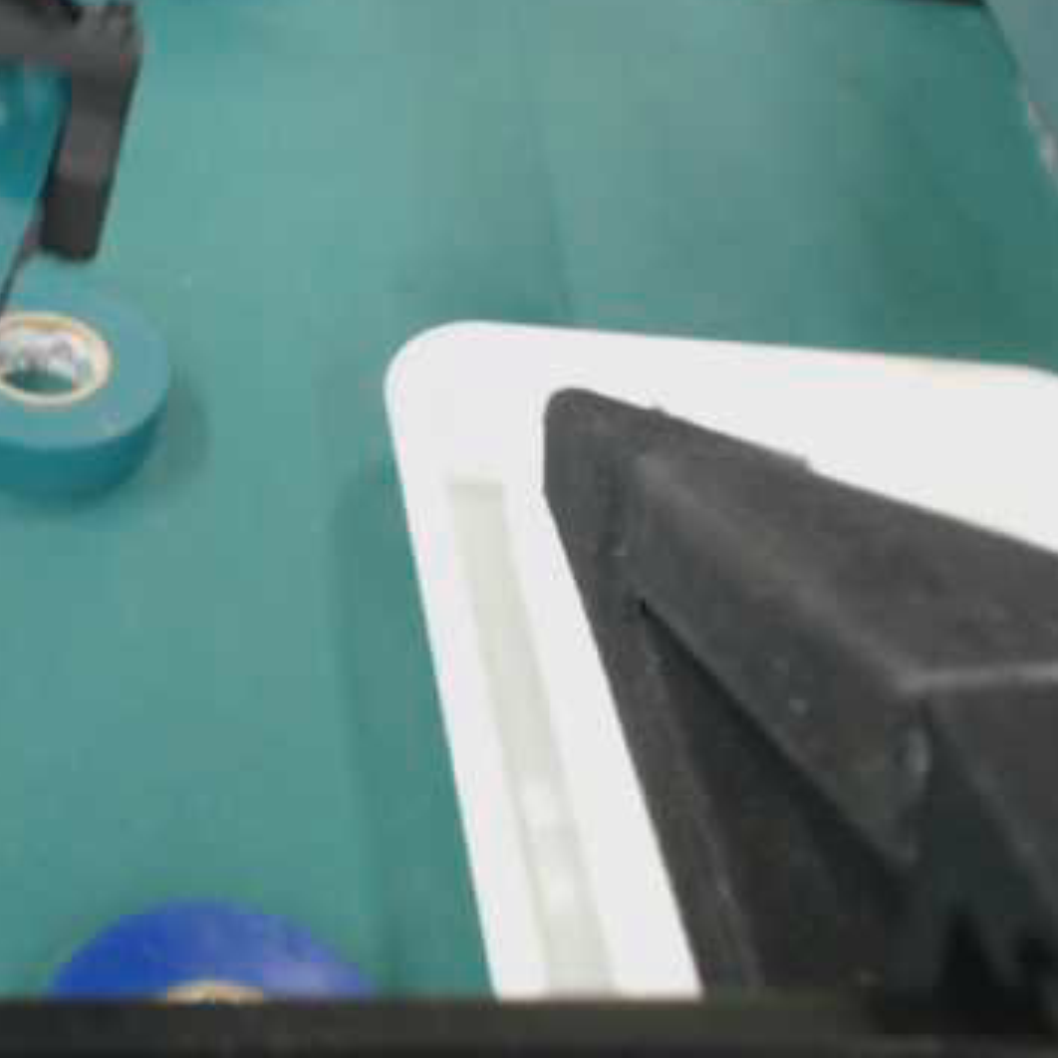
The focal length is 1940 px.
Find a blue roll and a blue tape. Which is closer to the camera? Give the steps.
Blue roll: pixel (55, 413), depth ≈ 49.8 cm
Blue tape: pixel (180, 945), depth ≈ 38.7 cm
Compare the depths: 38.7 < 49.8
Closer to the camera: blue tape
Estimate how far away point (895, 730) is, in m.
0.090
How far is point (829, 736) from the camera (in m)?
0.098
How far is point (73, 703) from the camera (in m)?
0.450
